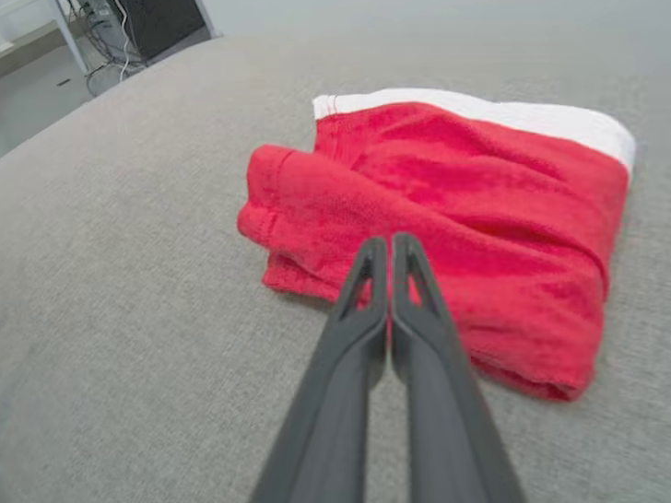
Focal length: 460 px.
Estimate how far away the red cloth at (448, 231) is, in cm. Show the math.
Actual size ≈ 16.2 cm
Endpoints: (247, 194), (610, 262)
Size in the image = √((610 - 247)² + (262 - 194)²) = 369 px
Distance from the camera = focal length × actual size / size in the image = 460 × 16.2 / 369 = 20.2 cm
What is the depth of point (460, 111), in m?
0.241
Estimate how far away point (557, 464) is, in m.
0.155
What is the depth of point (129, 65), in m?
1.563
